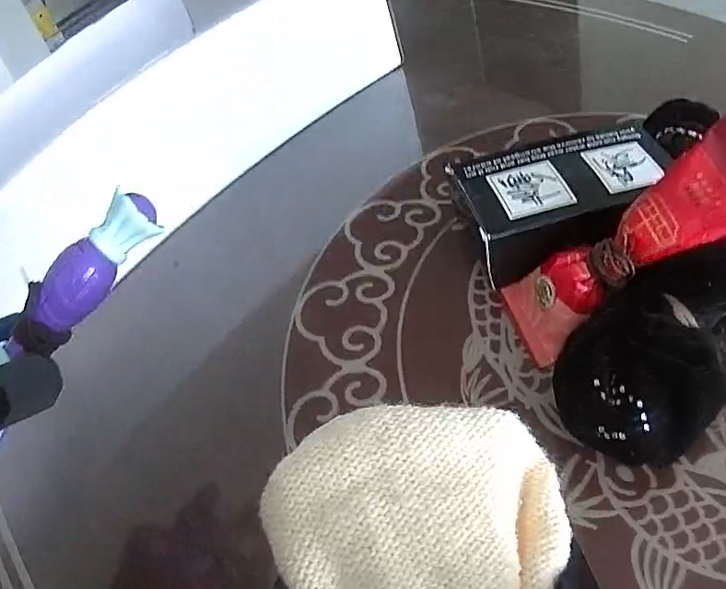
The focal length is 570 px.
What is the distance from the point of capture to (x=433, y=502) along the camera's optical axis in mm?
96

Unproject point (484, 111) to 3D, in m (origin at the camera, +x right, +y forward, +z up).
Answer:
(0.075, 0.354, 0.122)

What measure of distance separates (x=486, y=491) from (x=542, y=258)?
0.515 ft

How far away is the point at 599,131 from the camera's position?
0.258 meters

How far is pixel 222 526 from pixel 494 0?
515 mm

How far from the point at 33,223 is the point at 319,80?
214mm

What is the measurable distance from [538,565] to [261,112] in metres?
0.349

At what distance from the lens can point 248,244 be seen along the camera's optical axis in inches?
12.74

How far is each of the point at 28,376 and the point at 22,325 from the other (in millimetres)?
34

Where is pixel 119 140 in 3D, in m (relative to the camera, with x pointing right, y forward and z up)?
(-0.147, 0.314, 0.098)

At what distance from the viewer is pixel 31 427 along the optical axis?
284 mm

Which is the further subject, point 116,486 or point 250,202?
point 250,202

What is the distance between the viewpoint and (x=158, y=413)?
260mm

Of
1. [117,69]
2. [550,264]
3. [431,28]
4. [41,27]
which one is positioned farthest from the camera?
[41,27]

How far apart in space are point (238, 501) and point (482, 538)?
0.150 meters

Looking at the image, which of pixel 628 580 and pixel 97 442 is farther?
pixel 97 442

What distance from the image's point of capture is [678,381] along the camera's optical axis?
15.8 cm

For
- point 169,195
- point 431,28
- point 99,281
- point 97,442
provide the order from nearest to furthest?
point 99,281 < point 97,442 < point 169,195 < point 431,28

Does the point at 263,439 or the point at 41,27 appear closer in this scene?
the point at 263,439

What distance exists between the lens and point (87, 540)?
0.223 metres

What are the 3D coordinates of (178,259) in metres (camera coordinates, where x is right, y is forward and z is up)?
(-0.113, 0.336, 0.024)

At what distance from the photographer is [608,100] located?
33.5 centimetres

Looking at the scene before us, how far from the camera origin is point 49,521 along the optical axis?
0.779 ft
